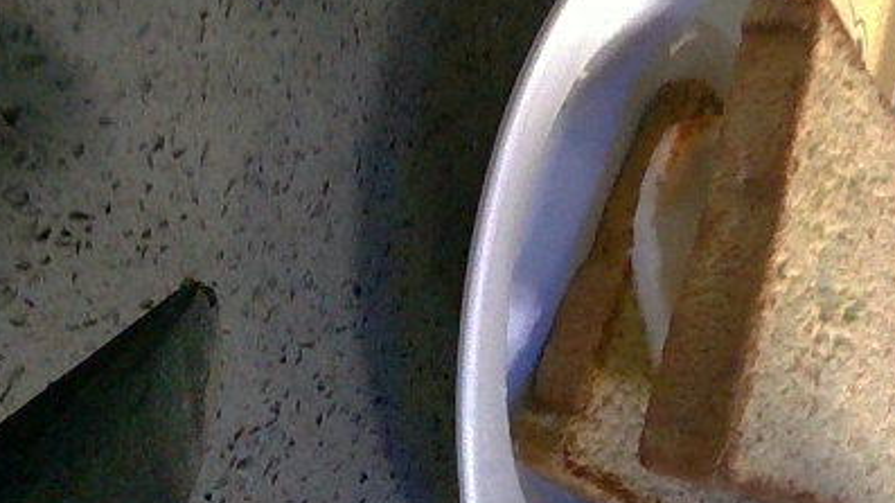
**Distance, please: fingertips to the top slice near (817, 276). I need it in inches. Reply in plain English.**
Around 4.8 in to the top slice near (817, 276).

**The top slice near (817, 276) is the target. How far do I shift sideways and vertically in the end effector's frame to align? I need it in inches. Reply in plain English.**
The gripper should go 2.5 in to the right and 2.4 in down.

